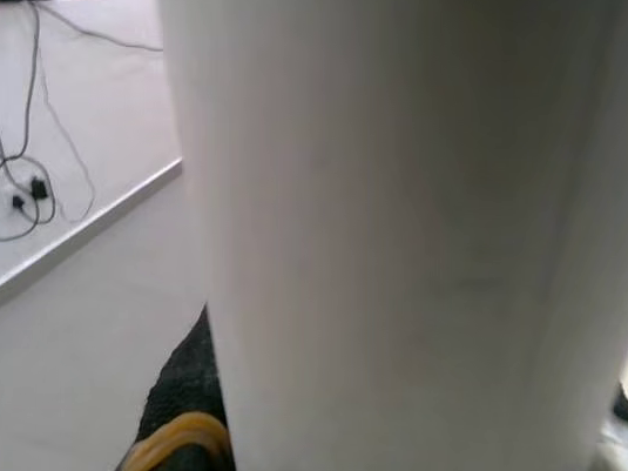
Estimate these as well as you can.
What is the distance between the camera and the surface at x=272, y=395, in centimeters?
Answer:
The depth is 6.5 centimeters.
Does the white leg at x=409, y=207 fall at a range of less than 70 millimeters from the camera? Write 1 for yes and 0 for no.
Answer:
1
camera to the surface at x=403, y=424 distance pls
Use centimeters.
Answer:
Depth: 6.3 centimeters.
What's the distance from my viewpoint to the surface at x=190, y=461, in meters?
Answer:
Its depth is about 0.066 meters.
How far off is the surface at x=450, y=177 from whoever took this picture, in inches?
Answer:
1.9 inches from the camera.
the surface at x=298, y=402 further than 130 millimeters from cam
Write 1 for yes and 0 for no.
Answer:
0
